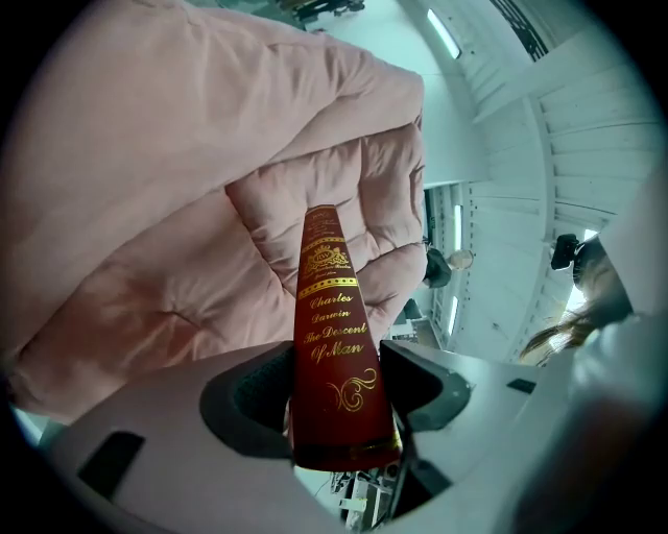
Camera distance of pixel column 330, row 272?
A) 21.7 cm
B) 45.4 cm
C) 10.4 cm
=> C)
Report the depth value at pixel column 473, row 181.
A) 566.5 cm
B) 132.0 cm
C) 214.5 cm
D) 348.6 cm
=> C)
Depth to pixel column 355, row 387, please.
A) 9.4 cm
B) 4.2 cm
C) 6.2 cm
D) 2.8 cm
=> C)
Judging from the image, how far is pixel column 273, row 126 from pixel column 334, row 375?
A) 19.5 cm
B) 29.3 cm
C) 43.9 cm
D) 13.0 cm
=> A)
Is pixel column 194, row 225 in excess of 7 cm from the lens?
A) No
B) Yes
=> B)
